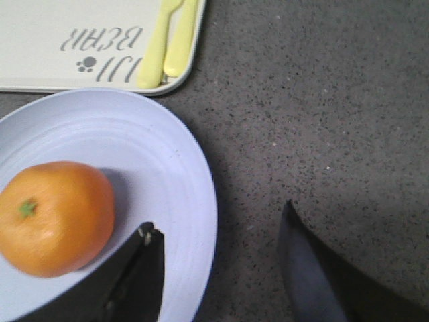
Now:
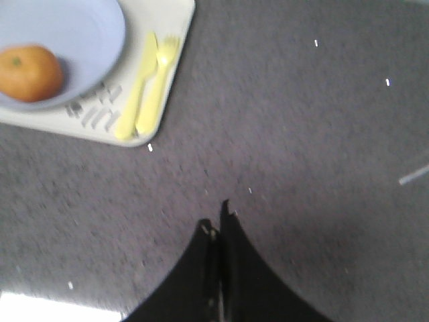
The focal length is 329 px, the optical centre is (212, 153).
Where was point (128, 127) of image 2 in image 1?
[153, 71]
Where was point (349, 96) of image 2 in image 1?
out of view
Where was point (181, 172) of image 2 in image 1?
[232, 121]
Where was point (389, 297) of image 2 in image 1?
out of view
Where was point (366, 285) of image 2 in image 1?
out of view
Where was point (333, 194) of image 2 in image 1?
out of view
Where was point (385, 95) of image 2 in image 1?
out of view
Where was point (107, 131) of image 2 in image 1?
[127, 81]
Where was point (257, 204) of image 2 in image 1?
[357, 150]
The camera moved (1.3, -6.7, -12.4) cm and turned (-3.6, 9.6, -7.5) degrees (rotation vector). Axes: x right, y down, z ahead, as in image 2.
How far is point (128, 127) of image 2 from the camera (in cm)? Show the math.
Same point in image 1: (153, 71)
Lens distortion: small
Without the rotation = (153, 71) rotated by (3.6, -9.6, 7.5) degrees = (106, 33)
Shift in y = 33 - 127 = -94 px
Pixels from centre = 33 - 153 = -120 px
Depth = (focal length · move down - pixels from centre · move ahead) / shift = (329 · (-6.7) - (-120) · (-12.4)) / (-94) = (-2204.3 - 1488) / (-94) = -3692.3 / (-94) = 39.3 cm
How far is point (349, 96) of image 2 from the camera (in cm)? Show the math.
Same point in image 1: out of view, so can't triangulate
Depth by eye ≈ 44.4 cm
